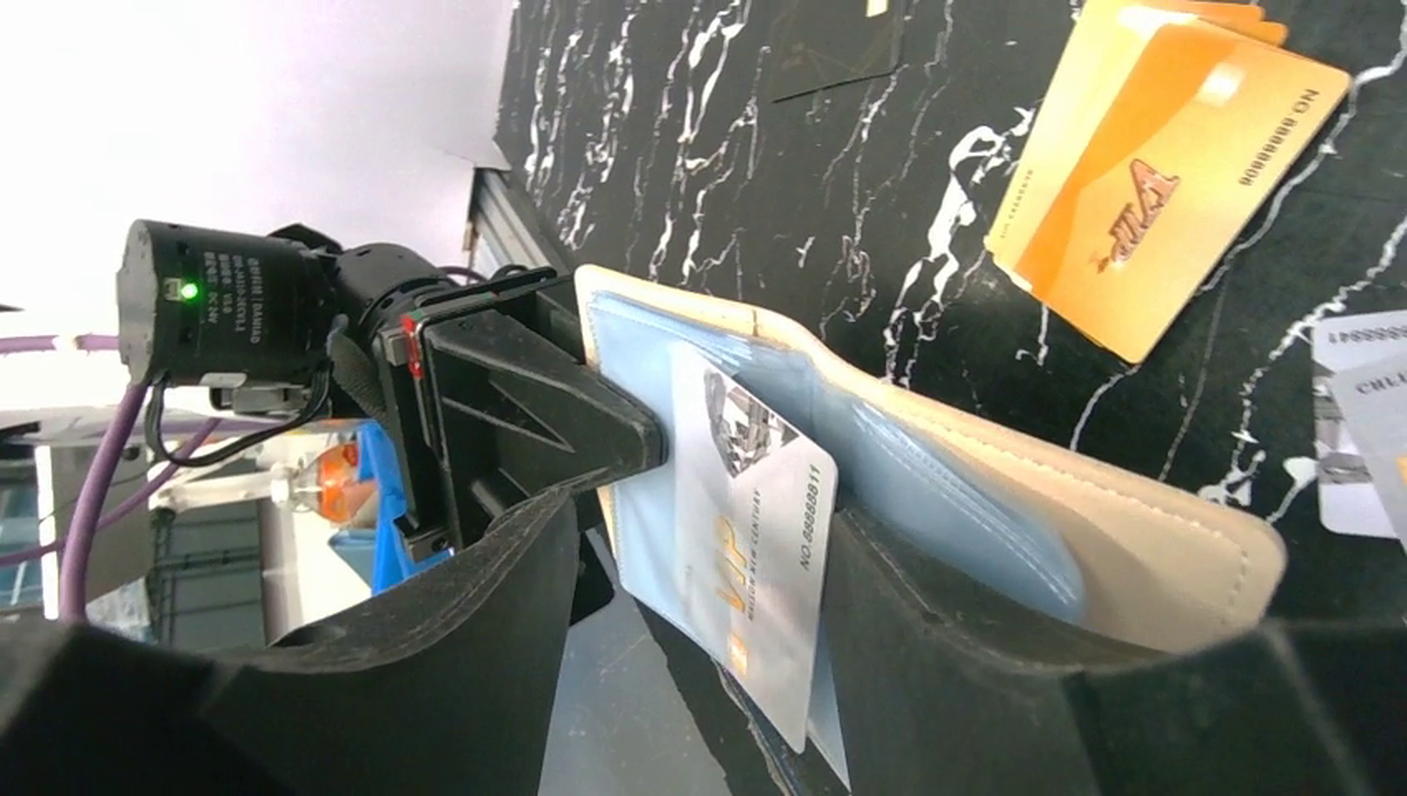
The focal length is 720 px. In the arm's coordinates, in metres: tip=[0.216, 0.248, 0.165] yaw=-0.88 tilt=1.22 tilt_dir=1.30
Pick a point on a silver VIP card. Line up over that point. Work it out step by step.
Silver VIP card: at (1361, 340)
Spot straight below the gripper: (740, 493)
Offset right in the picture ≈ 0.069 m
Offset up in the picture ≈ 0.034 m
Picture right, in the arm's axes = (cos(yaw), sin(yaw)) = (cos(-0.88), sin(-0.88)) = (0.637, -0.771)
Picture up, in the arm's axes = (-sin(yaw), cos(yaw)) = (0.771, 0.637)
Move = offset right × picture right + offset up × picture up = 0.069 × (0.637, -0.771) + 0.034 × (0.771, 0.637) = (0.070, -0.032) m
Goal = tip + move = (0.216, 0.248) + (0.070, -0.032) = (0.286, 0.216) m
Distance to move = √(0.070² + (-0.032)²) = 0.077 m
Already lined up (within 0.02 m)? 0.077 ≥ 0.02, so no
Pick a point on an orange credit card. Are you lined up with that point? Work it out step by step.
Orange credit card: at (1223, 103)
Spot straight below the gripper: (740, 493)
Offset right in the picture ≈ 0.042 m
Offset up in the picture ≈ 0.101 m
Picture right, in the arm's axes = (cos(yaw), sin(yaw)) = (cos(-0.88), sin(-0.88)) = (0.637, -0.771)
Picture up, in the arm's axes = (-sin(yaw), cos(yaw)) = (0.771, 0.637)
Move = offset right × picture right + offset up × picture up = 0.042 × (0.637, -0.771) + 0.101 × (0.771, 0.637) = (0.105, 0.032) m
Goal = tip + move = (0.216, 0.248) + (0.105, 0.032) = (0.321, 0.280) m
Distance to move = √(0.105² + 0.032²) = 0.110 m
Lined up (within 0.02 m)? 0.110 ≥ 0.02, so no
